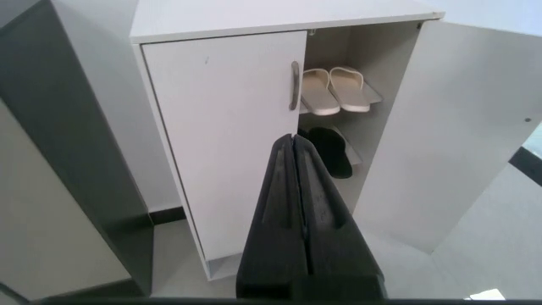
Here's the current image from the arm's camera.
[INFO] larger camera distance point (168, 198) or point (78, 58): Point (168, 198).
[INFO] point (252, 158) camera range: 502 mm.
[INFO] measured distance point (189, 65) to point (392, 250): 781 mm.
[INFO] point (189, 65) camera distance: 371 mm.
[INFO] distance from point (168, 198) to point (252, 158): 456 mm.
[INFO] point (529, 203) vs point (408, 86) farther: Point (529, 203).
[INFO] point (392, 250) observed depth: 833 mm.
